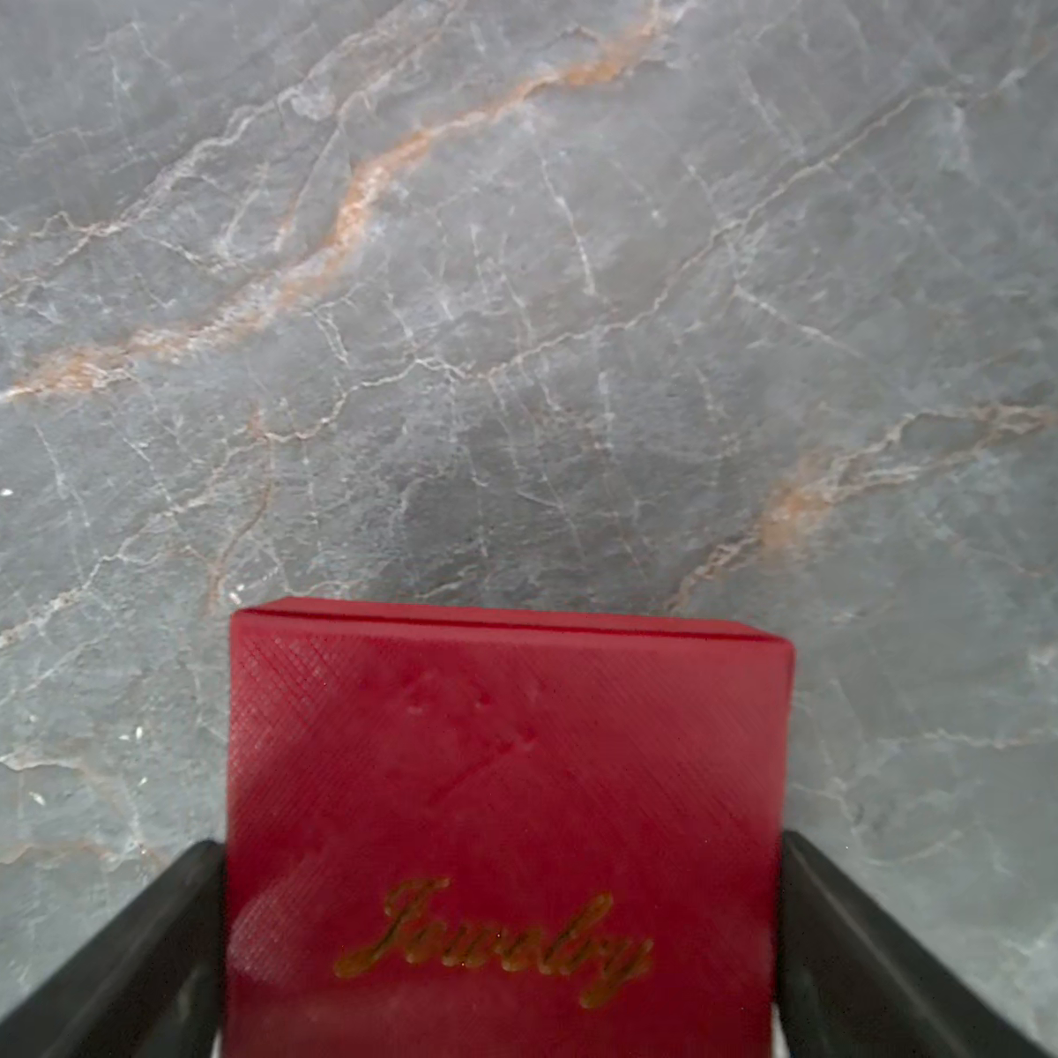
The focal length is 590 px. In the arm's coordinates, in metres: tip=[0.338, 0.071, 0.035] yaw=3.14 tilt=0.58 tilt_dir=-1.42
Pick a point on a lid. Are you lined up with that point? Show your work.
Lid: pixel (507, 779)
Going straight down, the gripper lands at: (500, 864)
Error right in the image ≈ 0.002 m
Error up in the image ≈ 0.016 m
Image right, in the arm's axes = (cos(yaw), sin(yaw)) = (cos(3.14), sin(3.14)) = (-1.000, 0.002)
Image up, in the arm's axes = (-sin(yaw), cos(yaw)) = (-0.002, -1.000)
Move = error right × image right + error up × image up = 0.002 × (-1.000, 0.002) + 0.016 × (-0.002, -1.000) = (-0.002, -0.016) m
Goal = tip + move = (0.338, 0.071) + (-0.002, -0.016) = (0.336, 0.055) m
Distance to move = √((-0.002)² + (-0.016)²) = 0.016 m
Lined up (within 0.02 m)? 0.016 < 0.02, so yes
